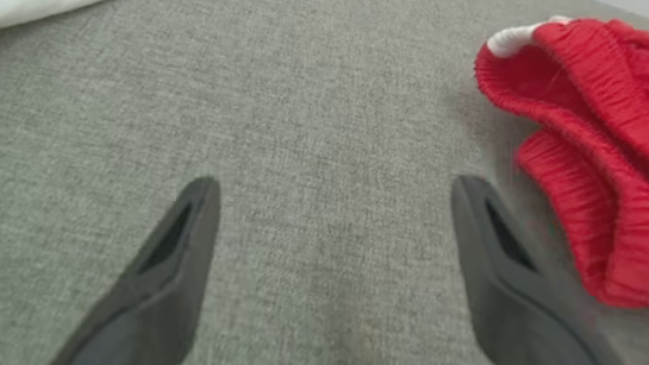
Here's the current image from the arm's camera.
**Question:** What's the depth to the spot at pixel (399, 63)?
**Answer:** Depth: 213 mm.

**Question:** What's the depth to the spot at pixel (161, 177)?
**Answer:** Depth: 149 mm.

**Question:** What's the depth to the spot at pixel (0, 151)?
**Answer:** Depth: 142 mm.

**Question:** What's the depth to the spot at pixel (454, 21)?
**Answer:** Depth: 252 mm.

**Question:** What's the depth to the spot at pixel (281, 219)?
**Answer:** Depth: 151 mm.

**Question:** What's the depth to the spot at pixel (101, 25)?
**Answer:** Depth: 183 mm.

